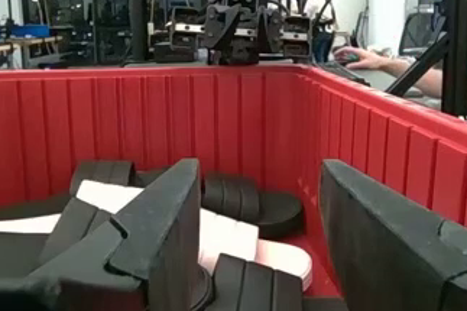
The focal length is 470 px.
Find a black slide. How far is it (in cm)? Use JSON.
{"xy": [258, 292], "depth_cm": 35.2}
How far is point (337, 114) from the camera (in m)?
0.44
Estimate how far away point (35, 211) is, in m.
0.54
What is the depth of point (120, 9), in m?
5.99
